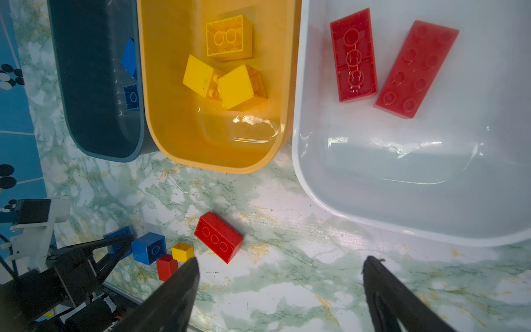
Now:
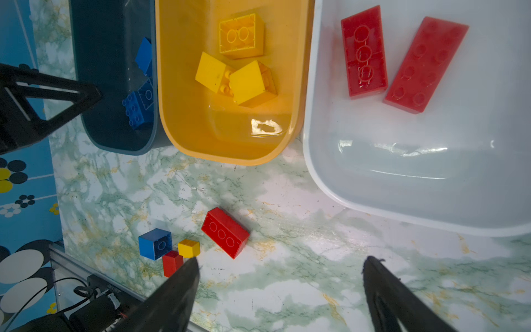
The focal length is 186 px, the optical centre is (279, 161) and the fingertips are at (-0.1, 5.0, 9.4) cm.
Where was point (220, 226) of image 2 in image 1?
[213, 231]
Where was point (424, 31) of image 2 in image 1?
[414, 35]
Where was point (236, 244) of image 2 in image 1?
[229, 249]
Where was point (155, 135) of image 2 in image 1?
[142, 142]
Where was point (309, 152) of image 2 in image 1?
[298, 161]
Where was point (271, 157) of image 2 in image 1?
[262, 165]
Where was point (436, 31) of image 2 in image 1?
[426, 35]
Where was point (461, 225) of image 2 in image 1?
[453, 235]
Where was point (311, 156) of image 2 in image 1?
[301, 165]
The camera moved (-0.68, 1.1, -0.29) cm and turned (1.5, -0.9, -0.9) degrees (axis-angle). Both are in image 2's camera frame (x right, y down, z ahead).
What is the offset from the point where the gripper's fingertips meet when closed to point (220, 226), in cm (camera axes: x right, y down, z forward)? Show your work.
Match in image 1: (213, 231)
Lens distortion: small
Corrected for the turn = (213, 231) rotated by (-1.5, 0.9, 0.9) degrees = (214, 235)
Shift in y = 235 − 226 = 9 px, too small to triangulate
Estimated depth ≈ 25.6 cm
Right of the camera ≈ -8.1 cm
Down from the camera ≈ 8.4 cm
From the fingertips = (right, down, depth) − fingertips = (-8.1, 8.4, 25.6) − (-0.1, 5.0, 9.4) = (-8.0, 3.4, 16.2) cm
Between the fingers? no
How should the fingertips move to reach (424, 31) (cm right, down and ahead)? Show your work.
Match in image 1: (414, 35)
Lens distortion: small
Corrected for the turn = (414, 35) rotated by (-1.5, 0.9, 0.9) degrees = (418, 43)
Shift in y = 43 − 31 = 12 px
Pixels from centre = 43 − 161 = -118 px
Depth = (focal length × move down − pixels from centre × move ahead) ÷ shift = (186 × 1.1 − (-118) × (-0.29)) ÷ 12 = (204.6 − 34.22) ÷ 12 = 170.38 ÷ 12 = 14.2 cm
Right of the camera ≈ 11.1 cm
Down from the camera ≈ -9.4 cm
From the fingertips = (right, down, depth) − fingertips = (11.1, -9.4, 14.2) − (-0.1, 5.0, 9.4) = (11.2, -14.4, 4.8) cm
Between the fingers? no
